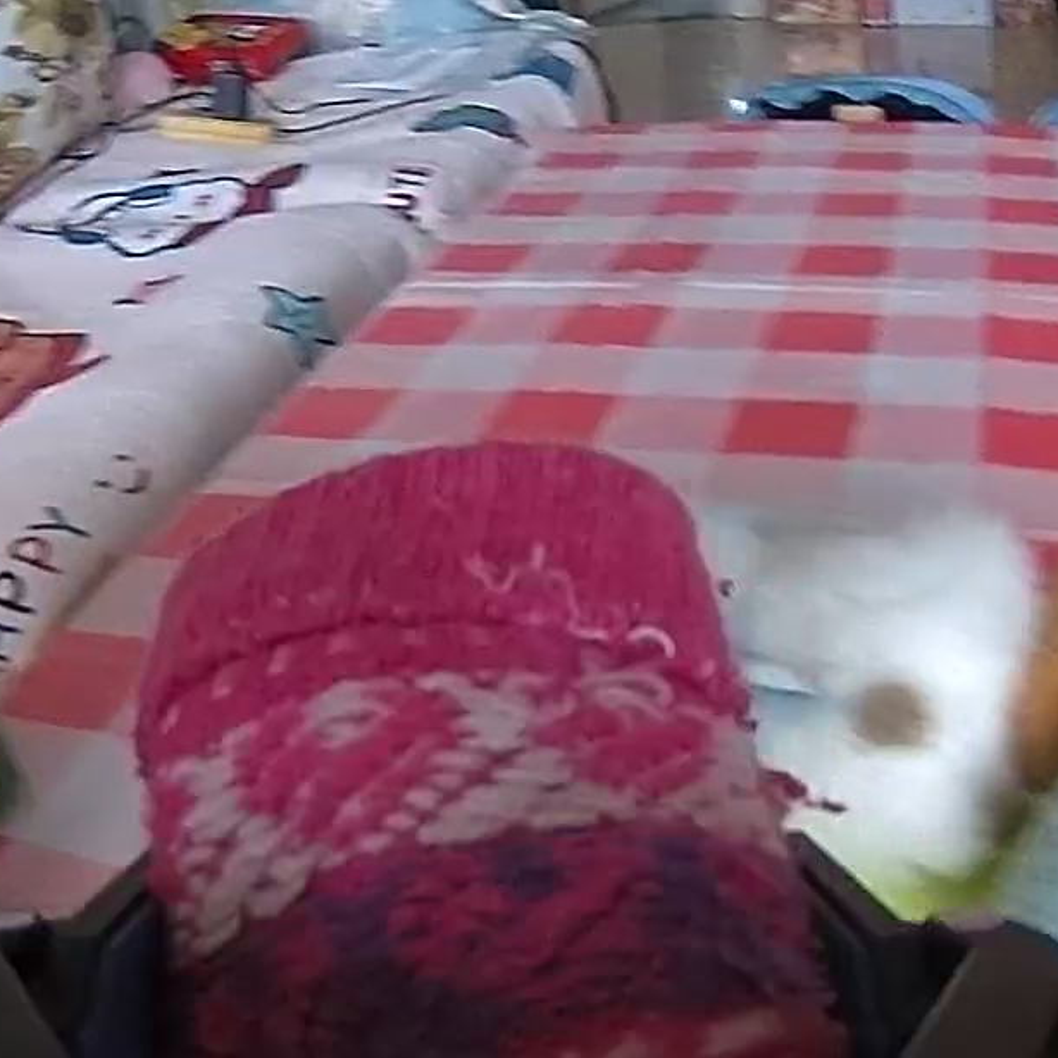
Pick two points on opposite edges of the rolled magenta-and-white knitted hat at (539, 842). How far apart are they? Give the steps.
Physical size ≈ 5.7 cm
Edge pixels: (146, 857), (783, 833)
Size in the image = √((783 - 146)² + (857 - 833)²) = 637 px
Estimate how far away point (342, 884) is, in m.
0.10
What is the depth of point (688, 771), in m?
0.11
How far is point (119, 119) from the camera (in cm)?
158.8
